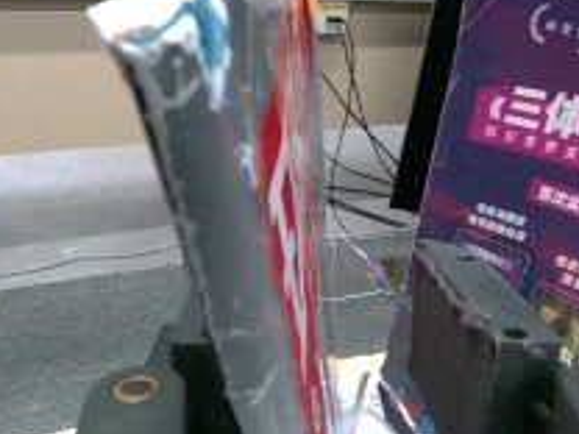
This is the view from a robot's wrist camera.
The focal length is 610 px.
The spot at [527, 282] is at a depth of 10.3 inches.
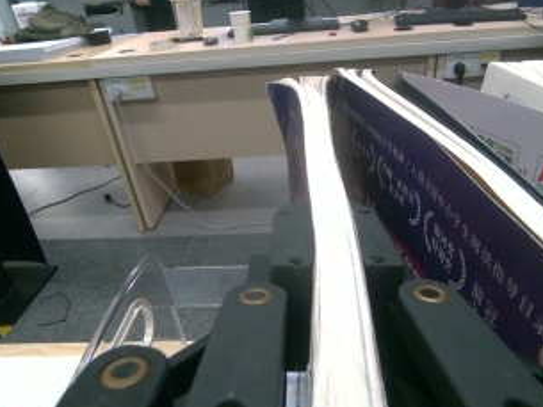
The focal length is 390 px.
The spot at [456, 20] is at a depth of 53.4 inches.
